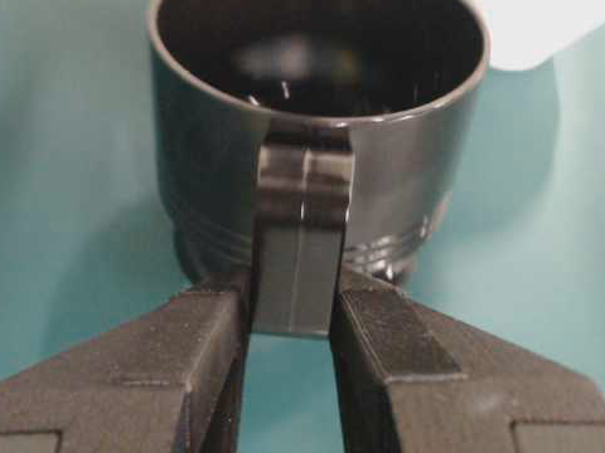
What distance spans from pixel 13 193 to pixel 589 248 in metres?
0.160

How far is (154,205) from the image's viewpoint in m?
0.220

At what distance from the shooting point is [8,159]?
223 mm

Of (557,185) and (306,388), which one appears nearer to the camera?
(306,388)

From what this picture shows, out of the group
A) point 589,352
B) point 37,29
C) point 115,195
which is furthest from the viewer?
point 37,29

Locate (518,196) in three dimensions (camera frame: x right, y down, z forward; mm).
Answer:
(61, -8, 229)

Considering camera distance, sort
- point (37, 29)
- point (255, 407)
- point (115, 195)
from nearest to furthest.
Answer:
point (255, 407) < point (115, 195) < point (37, 29)

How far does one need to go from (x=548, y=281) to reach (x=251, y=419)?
0.089 m

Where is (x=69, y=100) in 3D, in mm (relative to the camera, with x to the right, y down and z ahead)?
(-67, -37, 232)

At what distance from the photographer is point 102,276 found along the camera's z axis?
0.211 metres

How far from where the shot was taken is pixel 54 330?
0.111 m

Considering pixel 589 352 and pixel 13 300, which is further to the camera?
pixel 13 300

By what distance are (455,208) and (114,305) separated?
0.409 ft

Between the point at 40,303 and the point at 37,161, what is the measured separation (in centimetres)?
4.2

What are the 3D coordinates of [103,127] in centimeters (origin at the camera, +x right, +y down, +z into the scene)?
(-5.7, -2.8, 22.9)

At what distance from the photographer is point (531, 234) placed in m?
0.224

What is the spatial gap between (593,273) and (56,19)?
17.4 cm

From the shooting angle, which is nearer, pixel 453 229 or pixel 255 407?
pixel 255 407

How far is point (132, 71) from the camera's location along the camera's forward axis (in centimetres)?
23.8

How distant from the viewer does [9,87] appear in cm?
23.3

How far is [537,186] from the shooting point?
9.08 inches

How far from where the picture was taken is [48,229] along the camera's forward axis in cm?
21.5

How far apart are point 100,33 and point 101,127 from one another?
0.108ft
